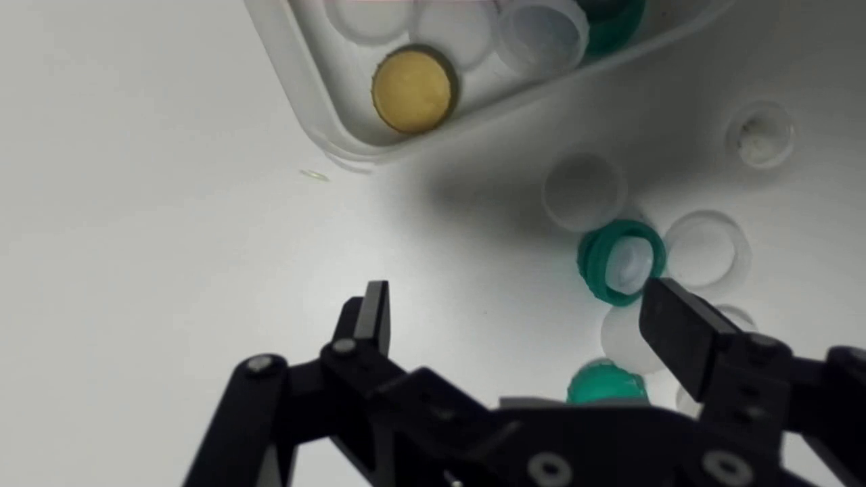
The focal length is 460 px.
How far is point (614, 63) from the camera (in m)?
0.216
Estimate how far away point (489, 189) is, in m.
0.230
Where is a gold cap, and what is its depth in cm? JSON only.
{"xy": [411, 91], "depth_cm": 20.5}
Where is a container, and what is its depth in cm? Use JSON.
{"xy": [297, 70], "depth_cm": 20.7}
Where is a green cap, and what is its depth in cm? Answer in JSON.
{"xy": [598, 264], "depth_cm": 21.3}
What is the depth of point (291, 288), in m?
0.245
